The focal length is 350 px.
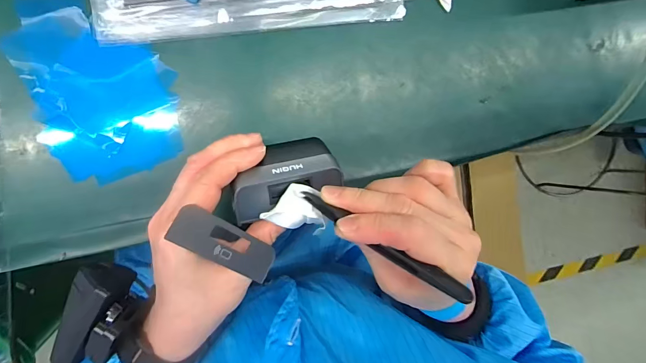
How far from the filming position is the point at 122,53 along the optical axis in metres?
0.268

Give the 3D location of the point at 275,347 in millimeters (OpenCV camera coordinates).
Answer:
(-31, 106, 223)

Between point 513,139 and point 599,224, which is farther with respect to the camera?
point 599,224

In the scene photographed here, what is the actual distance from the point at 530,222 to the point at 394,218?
125.3cm

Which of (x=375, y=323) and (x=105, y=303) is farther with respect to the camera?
(x=375, y=323)

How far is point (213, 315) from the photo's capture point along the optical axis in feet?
0.710

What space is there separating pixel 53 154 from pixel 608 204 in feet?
4.805

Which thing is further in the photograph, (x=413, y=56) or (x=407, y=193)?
(x=413, y=56)

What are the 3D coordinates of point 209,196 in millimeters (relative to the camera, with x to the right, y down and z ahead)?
(-66, 9, 195)

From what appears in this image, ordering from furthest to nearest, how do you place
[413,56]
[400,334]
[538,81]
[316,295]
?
[538,81] > [413,56] > [316,295] > [400,334]

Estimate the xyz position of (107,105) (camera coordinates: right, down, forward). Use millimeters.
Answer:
(-183, -65, 276)

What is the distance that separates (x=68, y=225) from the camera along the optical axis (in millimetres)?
286

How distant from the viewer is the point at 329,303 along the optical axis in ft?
0.918

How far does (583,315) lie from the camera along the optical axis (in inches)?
55.94

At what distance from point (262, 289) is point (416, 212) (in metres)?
0.157

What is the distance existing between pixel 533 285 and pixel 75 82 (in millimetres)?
1485

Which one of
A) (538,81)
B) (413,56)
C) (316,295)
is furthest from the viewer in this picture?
(538,81)

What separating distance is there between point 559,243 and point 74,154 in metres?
1.412

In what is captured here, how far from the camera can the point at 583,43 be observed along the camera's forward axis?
1.180 ft

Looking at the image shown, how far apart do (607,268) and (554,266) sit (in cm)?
20.5

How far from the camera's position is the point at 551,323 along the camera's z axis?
147.3 centimetres

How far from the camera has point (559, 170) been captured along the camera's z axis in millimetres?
1323

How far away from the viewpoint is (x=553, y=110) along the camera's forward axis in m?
0.369
